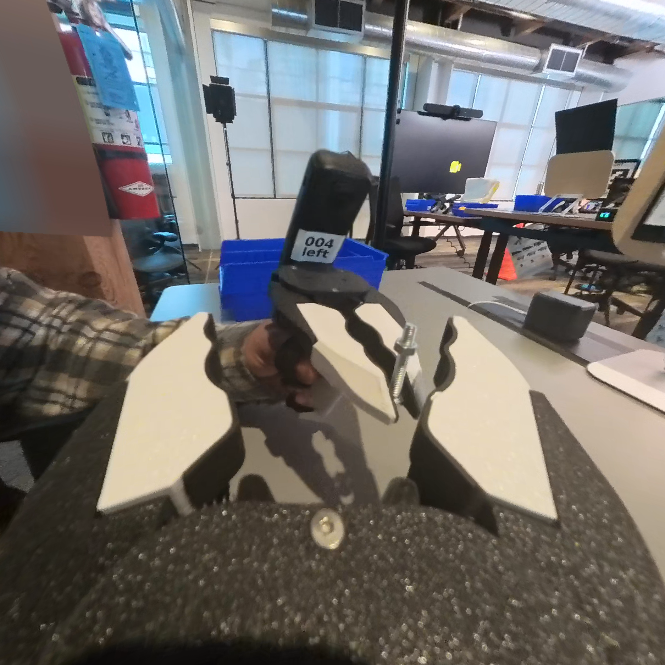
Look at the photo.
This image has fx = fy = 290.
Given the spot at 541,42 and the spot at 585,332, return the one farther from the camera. the spot at 541,42
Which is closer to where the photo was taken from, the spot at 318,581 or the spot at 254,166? the spot at 318,581
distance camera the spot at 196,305 roughly 0.542 meters
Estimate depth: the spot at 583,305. roughly 0.436 meters
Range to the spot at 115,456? roughly 0.063 meters
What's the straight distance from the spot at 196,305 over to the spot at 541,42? roughly 6.988 meters
